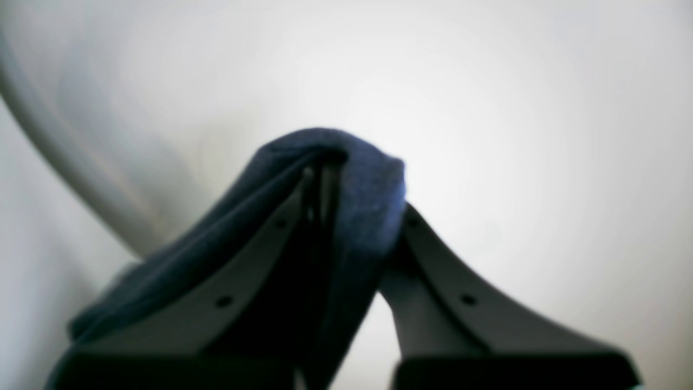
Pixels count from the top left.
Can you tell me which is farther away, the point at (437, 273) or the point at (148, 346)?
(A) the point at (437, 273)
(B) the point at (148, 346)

A

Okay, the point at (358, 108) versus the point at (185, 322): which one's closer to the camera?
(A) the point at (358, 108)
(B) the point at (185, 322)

B

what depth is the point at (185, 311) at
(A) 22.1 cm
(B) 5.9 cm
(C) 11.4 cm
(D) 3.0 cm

B

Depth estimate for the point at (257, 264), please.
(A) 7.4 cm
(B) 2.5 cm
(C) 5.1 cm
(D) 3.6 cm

A

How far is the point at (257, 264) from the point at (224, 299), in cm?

1.2 cm

